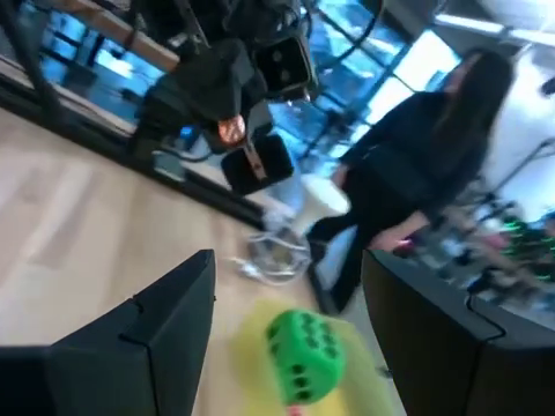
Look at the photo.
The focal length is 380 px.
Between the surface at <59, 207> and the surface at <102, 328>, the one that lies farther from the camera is the surface at <59, 207>.
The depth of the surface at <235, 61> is 27.3 cm.
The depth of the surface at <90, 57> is 251.6 cm.
